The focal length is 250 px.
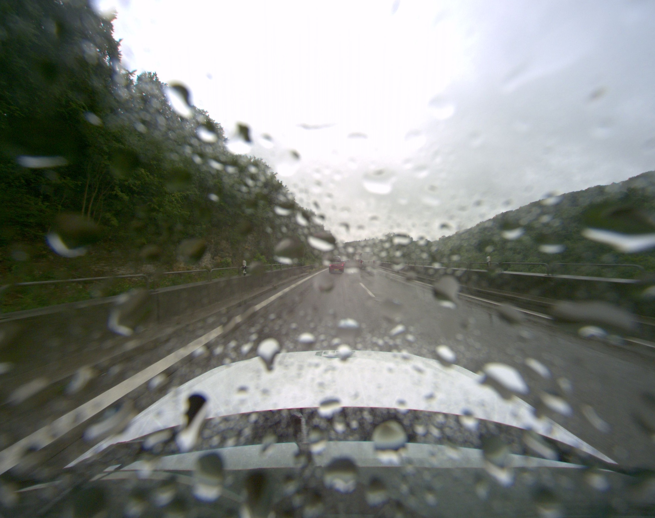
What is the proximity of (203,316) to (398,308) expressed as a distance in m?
5.24

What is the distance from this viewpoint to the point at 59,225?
15243 millimetres

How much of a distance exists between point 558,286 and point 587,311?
1631 millimetres

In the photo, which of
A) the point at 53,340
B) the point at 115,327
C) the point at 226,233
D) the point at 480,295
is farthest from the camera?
the point at 226,233

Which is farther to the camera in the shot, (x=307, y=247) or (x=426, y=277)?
(x=307, y=247)

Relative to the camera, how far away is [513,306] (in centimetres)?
755

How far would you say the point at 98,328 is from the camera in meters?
4.08

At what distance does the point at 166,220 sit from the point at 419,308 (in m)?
23.9

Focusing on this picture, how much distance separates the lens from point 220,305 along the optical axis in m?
7.52

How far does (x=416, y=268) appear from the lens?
2206cm

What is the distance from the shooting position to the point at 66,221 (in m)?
18.6

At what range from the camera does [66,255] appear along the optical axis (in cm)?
1680

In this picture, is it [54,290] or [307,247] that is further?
[307,247]

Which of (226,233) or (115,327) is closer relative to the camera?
(115,327)

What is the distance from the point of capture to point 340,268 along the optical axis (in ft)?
87.7

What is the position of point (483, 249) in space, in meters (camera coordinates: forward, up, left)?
(11.11, 0.38, -6.85)

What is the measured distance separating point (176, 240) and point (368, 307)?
20.6 meters

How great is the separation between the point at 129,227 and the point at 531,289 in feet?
93.0

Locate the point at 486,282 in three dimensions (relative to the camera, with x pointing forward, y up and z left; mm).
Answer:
(11185, -1111, -7025)

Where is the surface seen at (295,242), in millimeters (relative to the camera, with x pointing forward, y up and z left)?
(46464, 2853, 6895)

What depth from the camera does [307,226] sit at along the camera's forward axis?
7492cm

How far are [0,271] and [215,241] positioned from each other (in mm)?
14845

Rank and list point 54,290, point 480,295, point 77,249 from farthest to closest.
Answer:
point 77,249 → point 54,290 → point 480,295
